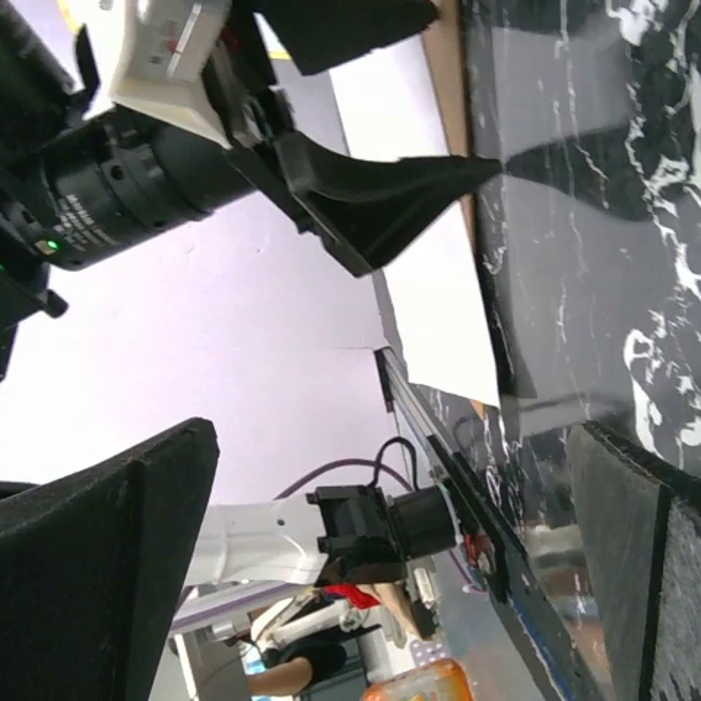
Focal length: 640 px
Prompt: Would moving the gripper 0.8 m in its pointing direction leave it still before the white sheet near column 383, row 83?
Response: No.

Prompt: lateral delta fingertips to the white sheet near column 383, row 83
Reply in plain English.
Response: 0.015 m to the left, roughly.

